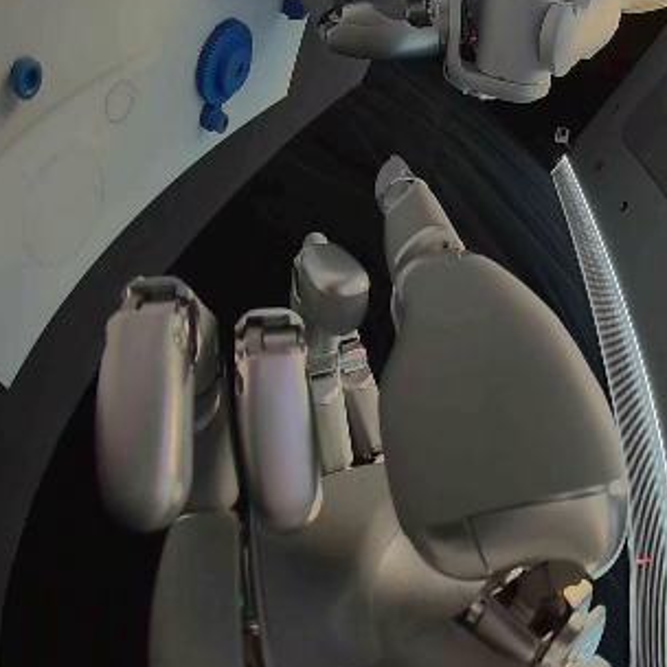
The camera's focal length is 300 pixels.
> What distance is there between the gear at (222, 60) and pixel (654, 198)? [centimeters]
219.8
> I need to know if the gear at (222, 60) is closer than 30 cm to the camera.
Yes.
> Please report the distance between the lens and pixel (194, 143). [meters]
0.242
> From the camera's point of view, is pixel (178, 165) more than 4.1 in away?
Yes.
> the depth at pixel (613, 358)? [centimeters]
109.3
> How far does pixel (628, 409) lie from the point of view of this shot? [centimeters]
93.0
